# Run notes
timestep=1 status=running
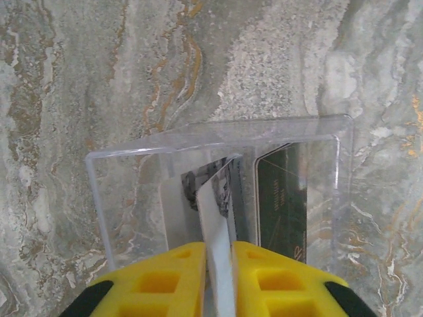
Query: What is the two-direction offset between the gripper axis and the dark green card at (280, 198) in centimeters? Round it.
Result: 3 cm right, 0 cm up.
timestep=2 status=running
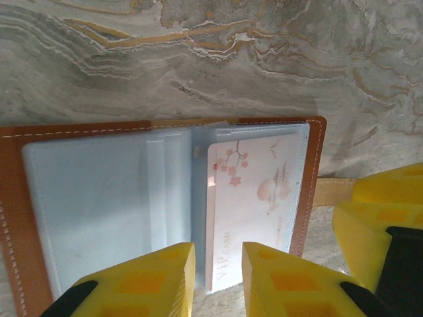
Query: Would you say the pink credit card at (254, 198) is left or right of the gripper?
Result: Right.
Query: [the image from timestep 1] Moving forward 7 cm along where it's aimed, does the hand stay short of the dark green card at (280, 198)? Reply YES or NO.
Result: NO.
